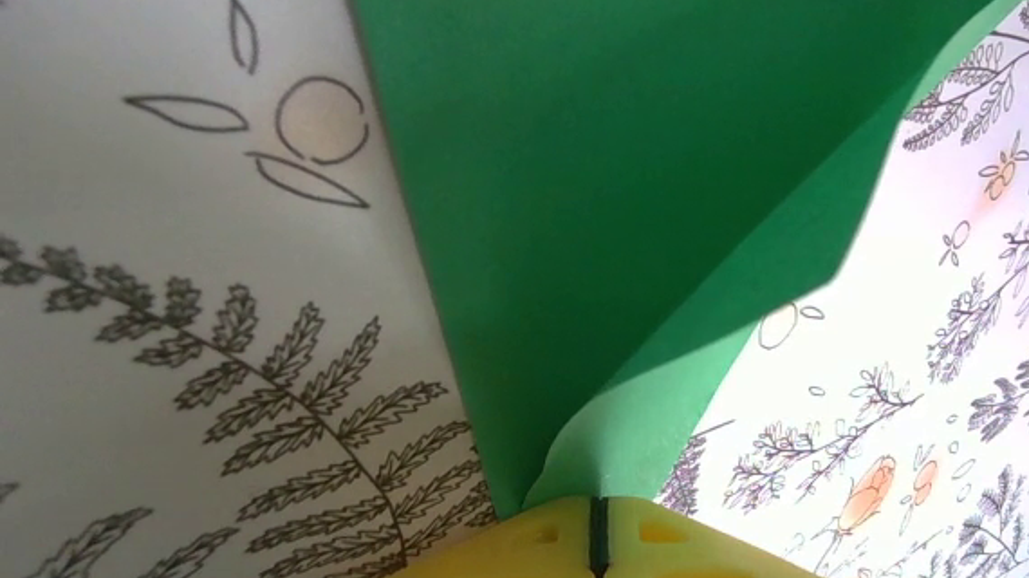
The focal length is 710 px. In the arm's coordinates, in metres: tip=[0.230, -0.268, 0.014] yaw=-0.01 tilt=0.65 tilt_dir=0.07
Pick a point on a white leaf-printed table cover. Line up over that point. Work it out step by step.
White leaf-printed table cover: pixel (928, 434)
Going straight down, the gripper lands at: (586, 521)
Gap right in the image ≈ 0.095 m
Gap up in the image ≈ -0.028 m (measured parallel to the ground, though from here the point appears above the landing spot)
Image right, in the arm's axes = (cos(yaw), sin(yaw)) = (cos(-0.01), sin(-0.01)) = (1.000, -0.010)
Image up, in the arm's axes = (-sin(yaw), cos(yaw)) = (0.010, 1.000)
Move = gap right * image right + gap up * image up = 0.095 * (1.000, -0.010) + (-0.028) * (0.010, 1.000) = (0.095, -0.029) m
New position = tip + move = (0.230, -0.268) + (0.095, -0.029) = (0.325, -0.297) m
Length of the move = sqrt(0.095^2 + (-0.029)^2) = 0.099 m
Lined up already (within 0.02 m)? 0.099 >= 0.02, so no
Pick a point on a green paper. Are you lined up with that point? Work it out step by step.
Green paper: pixel (627, 38)
Going straight down, the gripper lands at: (586, 521)
Gap right in the image ≈ 0.005 m
Gap up in the image ≈ 0.062 m
Image right, in the arm's axes = (cos(yaw), sin(yaw)) = (cos(-0.01), sin(-0.01)) = (1.000, -0.010)
Image up, in the arm's axes = (-sin(yaw), cos(yaw)) = (0.010, 1.000)
Move = gap right * image right + gap up * image up = 0.005 * (1.000, -0.010) + 0.062 * (0.010, 1.000) = (0.006, 0.062) m
New position = tip + move = (0.230, -0.268) + (0.006, 0.062) = (0.236, -0.206) m
Length of the move = sqrt(0.006^2 + 0.062^2) = 0.062 m
Lined up (within 0.02 m)? 0.062 >= 0.02, so no
